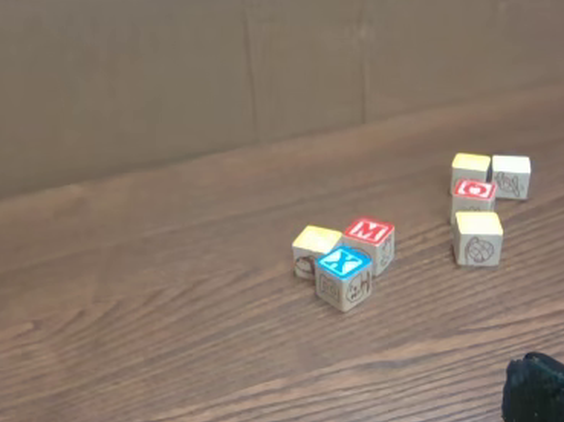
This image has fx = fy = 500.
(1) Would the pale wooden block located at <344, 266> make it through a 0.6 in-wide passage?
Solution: No
